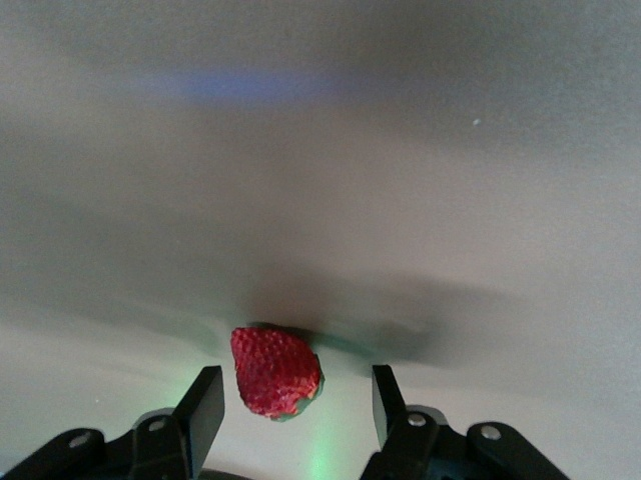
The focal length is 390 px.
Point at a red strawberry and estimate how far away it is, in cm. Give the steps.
Pixel: (278, 375)
Endpoints: (270, 329), (286, 418)
Apparent size = √((286 - 270)² + (418 - 329)²) = 90 px
True size ≈ 3.2 cm
Distance = focal length · true size / apparent size = 390 · 3.2 / 90 = 13.9 cm
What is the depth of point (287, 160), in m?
0.10
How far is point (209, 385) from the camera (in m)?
0.14
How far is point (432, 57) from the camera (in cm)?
7.6
